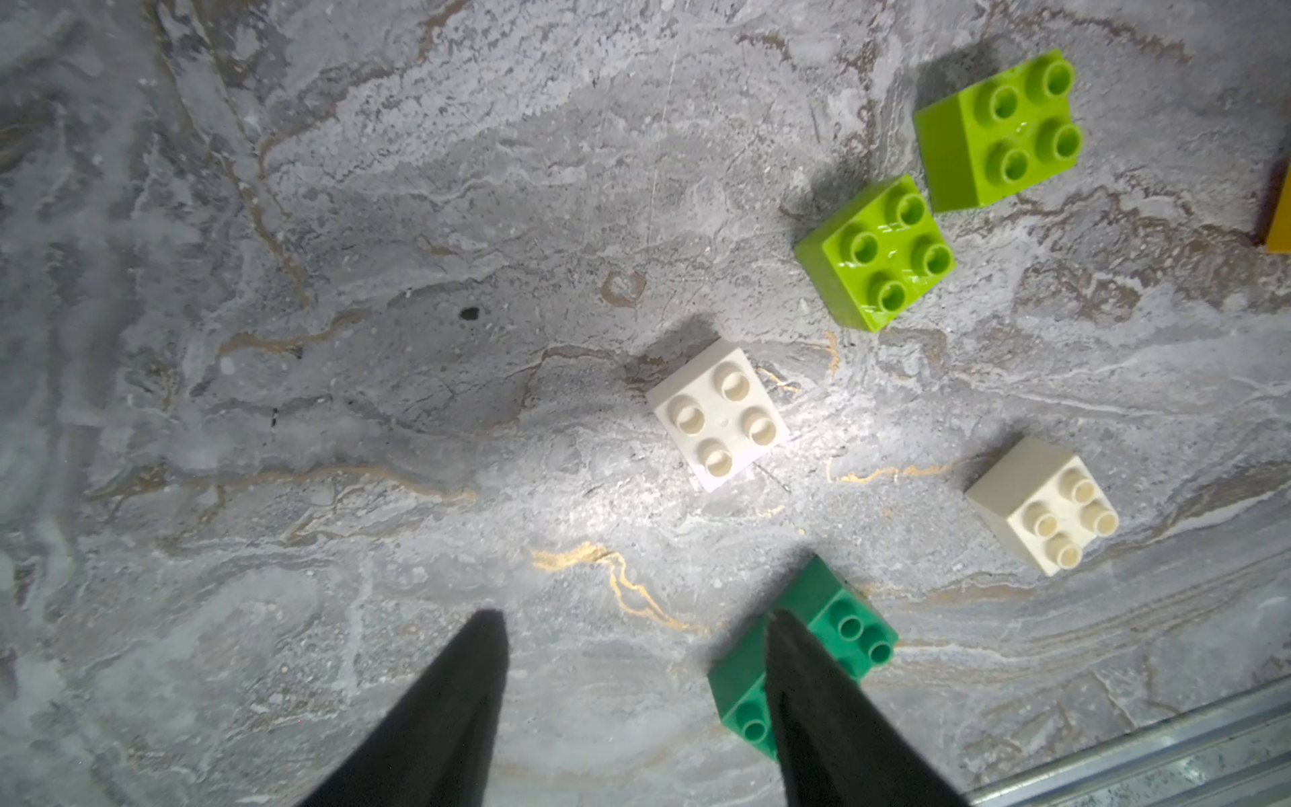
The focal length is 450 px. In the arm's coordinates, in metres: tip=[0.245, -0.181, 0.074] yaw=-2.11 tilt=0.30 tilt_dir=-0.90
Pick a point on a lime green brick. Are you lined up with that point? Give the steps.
Lime green brick: at (1002, 138)
Where the gripper would land: (616, 501)
Offset right in the picture ≈ 0.111 m
Offset up in the picture ≈ 0.109 m
Picture right, in the arm's axes = (cos(yaw), sin(yaw)) = (cos(-2.11), sin(-2.11)) = (-0.513, -0.858)
Picture up, in the arm's axes = (-sin(yaw), cos(yaw)) = (0.858, -0.513)
Move = offset right × picture right + offset up × picture up = 0.111 × (-0.513, -0.858) + 0.109 × (0.858, -0.513) = (0.037, -0.151) m
New position = tip + move = (0.245, -0.181) + (0.037, -0.151) = (0.282, -0.332) m
Distance to move = √(0.037² + (-0.151)²) = 0.155 m
Lined up (within 0.02 m)? 0.155 ≥ 0.02, so no
